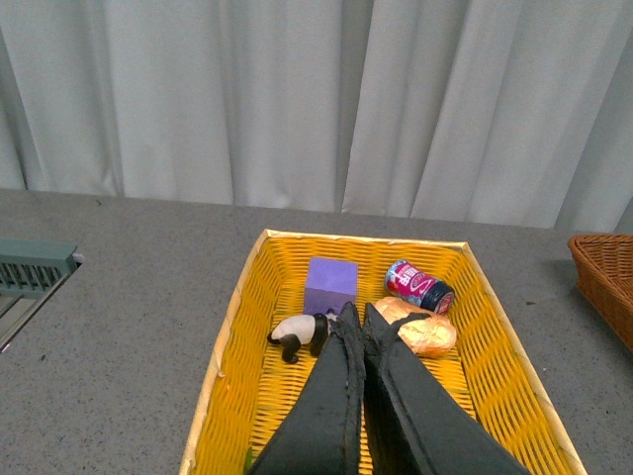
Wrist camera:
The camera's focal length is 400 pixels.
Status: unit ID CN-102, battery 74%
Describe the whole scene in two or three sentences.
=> A yellow tray sits on a grey speckled surface in front of a pale curtain, holding a purple block, a can, a wrapped orange item and a small black and white object. Dark gripper fingers reach in from the bottom of the view. A grey-green object is partly visible at the left edge and a brown one at the right edge.
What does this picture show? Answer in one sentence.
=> It shows a gripper's dark fingers over a yellow tray with several small objects in it, on a grey surface.
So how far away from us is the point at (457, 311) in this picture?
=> About 49 centimeters.
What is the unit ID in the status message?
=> CN-102
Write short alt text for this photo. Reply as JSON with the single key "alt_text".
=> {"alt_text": "Dark gripper fingers over a yellow tray of assorted objects on a grey surface, with a pale curtain behind."}
